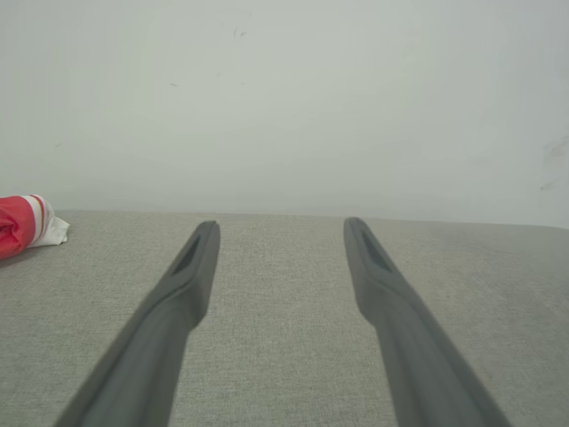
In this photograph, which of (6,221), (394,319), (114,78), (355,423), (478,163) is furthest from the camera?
(478,163)

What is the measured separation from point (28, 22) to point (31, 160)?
230mm

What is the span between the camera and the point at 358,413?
0.716 feet

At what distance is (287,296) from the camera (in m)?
0.311

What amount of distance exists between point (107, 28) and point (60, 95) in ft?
0.457

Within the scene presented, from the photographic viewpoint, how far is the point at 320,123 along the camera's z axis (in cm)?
59.4

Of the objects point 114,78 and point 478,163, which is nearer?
point 114,78

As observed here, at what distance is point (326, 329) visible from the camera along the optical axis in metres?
0.279

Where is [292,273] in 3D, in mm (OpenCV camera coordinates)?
(9, 66, 344)

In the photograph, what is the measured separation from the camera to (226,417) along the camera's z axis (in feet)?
0.686

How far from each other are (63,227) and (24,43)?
1.108ft

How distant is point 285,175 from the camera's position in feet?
2.077

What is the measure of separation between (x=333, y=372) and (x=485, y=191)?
0.659 metres

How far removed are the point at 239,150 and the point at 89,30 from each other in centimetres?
30.1

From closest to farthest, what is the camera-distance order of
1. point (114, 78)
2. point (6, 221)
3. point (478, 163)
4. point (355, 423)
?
point (355, 423)
point (6, 221)
point (114, 78)
point (478, 163)

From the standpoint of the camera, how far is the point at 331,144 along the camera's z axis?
24.21 inches

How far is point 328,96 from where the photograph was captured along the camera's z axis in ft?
1.881

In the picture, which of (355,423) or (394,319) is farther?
(355,423)

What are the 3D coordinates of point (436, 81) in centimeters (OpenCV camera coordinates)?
(29.3, -25.5, 58.4)

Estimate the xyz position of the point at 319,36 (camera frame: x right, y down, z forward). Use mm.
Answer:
(60, -305, 527)

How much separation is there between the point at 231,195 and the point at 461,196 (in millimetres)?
520

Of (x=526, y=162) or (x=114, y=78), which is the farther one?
(x=526, y=162)

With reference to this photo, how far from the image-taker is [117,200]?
61.6cm
